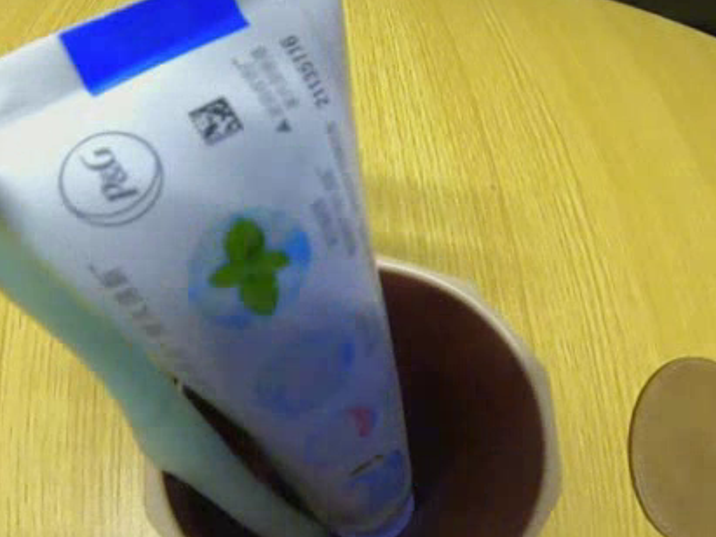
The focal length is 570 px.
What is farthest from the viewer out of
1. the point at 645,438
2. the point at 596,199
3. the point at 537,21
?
the point at 537,21

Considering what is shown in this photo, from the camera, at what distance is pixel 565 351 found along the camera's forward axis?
0.26 metres

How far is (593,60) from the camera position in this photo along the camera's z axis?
386mm

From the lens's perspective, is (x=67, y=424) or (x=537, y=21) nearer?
(x=67, y=424)

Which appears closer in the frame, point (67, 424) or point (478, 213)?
point (67, 424)

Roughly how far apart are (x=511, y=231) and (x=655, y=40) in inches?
13.26

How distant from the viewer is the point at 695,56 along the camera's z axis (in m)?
0.44

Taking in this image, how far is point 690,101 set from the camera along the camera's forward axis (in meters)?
0.40

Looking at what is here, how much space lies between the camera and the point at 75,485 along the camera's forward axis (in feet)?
0.63

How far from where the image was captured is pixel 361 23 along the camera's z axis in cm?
35.4

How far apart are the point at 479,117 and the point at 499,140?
21 mm

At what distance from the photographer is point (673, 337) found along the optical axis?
0.902 ft

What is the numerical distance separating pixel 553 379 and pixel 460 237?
0.297 feet

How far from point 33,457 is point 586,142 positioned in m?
0.36

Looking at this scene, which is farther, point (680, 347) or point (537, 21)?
point (537, 21)

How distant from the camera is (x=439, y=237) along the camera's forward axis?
275mm

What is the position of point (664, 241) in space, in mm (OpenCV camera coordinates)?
(186, -27, 306)

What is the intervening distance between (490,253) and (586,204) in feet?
0.26

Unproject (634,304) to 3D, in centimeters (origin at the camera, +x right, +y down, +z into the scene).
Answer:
(15.1, 1.6, 27.9)

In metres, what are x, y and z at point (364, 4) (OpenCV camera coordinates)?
(0.008, -0.220, 0.366)

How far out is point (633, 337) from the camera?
0.882 ft

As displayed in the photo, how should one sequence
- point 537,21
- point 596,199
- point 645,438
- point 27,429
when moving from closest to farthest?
point 27,429 < point 645,438 < point 596,199 < point 537,21

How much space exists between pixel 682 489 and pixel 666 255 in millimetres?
153
